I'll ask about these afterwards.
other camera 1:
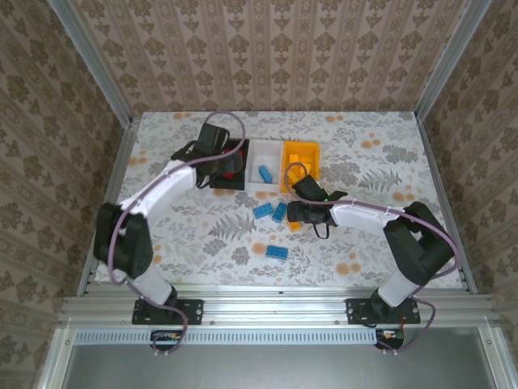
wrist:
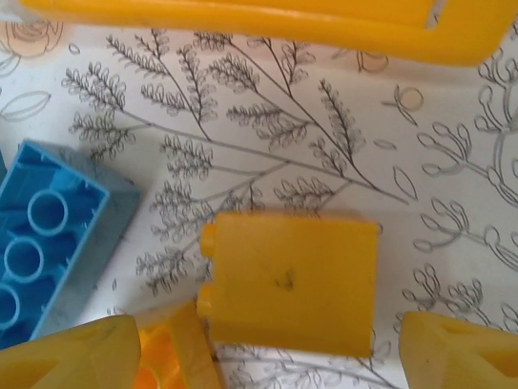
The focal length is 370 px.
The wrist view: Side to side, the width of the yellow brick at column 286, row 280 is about 3.8 cm.
